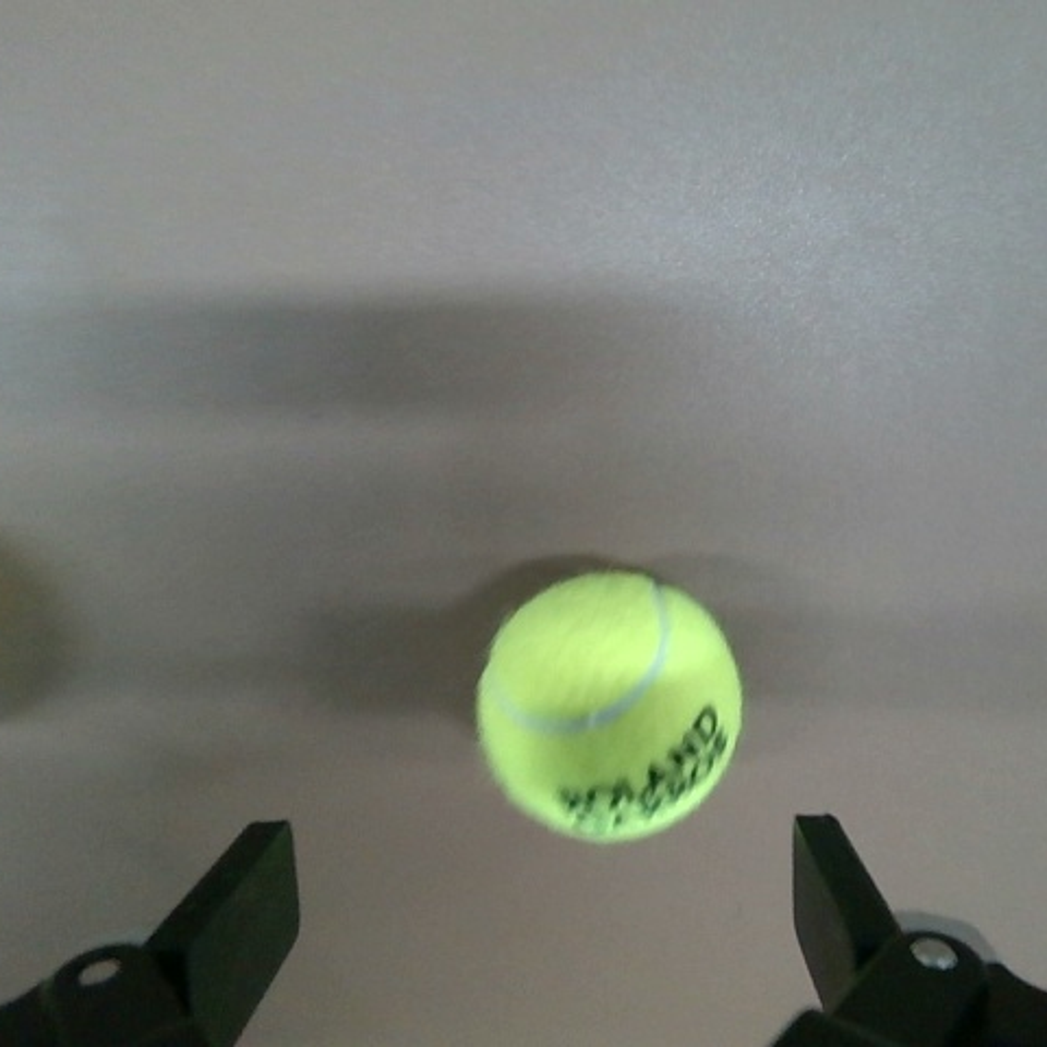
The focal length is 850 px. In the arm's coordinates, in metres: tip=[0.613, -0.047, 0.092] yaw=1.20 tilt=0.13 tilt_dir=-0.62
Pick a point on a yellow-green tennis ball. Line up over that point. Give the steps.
Yellow-green tennis ball: at (611, 681)
Spot straight below the gripper: (556, 757)
Error right in the image ≈ 0.013 m
Error up in the image ≈ 0.017 m
Image right, in the arm's axes = (cos(yaw), sin(yaw)) = (cos(1.20), sin(1.20)) = (0.362, 0.932)
Image up, in the arm's axes = (-sin(yaw), cos(yaw)) = (-0.932, 0.362)
Move = error right × image right + error up × image up = 0.013 × (0.362, 0.932) + 0.017 × (-0.932, 0.362) = (-0.011, 0.018) m
Goal = tip + move = (0.613, -0.047) + (-0.011, 0.018) = (0.602, -0.029) m
Length of the move = √((-0.011)² + 0.018²) = 0.021 m
Already lined up (within 0.02 m)? 0.021 ≥ 0.02, so no
